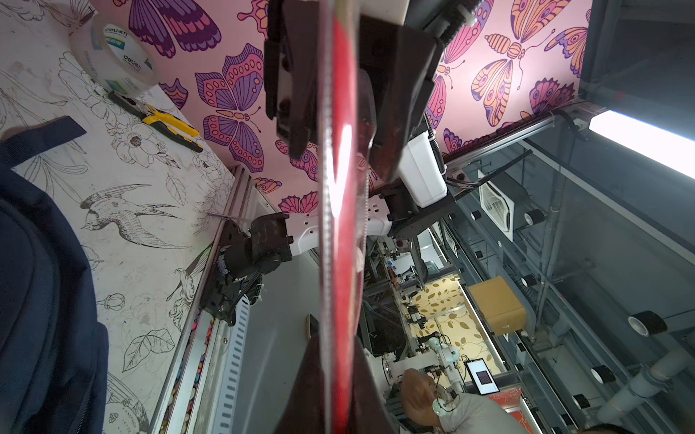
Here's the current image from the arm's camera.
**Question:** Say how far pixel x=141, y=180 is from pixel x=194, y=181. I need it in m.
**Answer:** Roughly 0.116 metres in a straight line.

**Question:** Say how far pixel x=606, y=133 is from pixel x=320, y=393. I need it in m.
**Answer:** Roughly 0.861 metres in a straight line.

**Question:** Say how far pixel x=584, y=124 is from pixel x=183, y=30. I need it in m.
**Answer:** Roughly 0.982 metres in a straight line.

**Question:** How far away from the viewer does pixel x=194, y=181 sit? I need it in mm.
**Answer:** 498 millimetres.

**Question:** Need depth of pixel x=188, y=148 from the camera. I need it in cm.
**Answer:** Around 51.7 centimetres.

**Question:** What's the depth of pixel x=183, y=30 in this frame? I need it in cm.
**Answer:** Pixel x=183, y=30 sits about 50.4 centimetres away.

